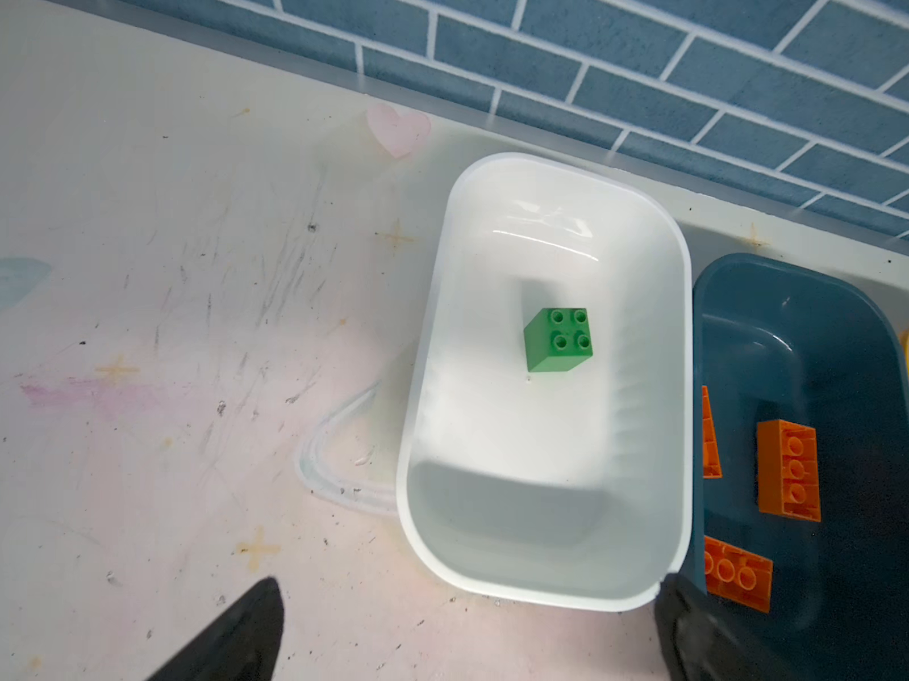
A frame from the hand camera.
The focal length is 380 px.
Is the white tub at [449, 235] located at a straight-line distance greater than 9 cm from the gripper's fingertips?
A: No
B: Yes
B
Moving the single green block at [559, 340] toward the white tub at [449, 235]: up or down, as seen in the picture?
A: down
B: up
B
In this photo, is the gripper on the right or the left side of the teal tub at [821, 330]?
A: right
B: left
B
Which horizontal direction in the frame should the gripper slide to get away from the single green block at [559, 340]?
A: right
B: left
B
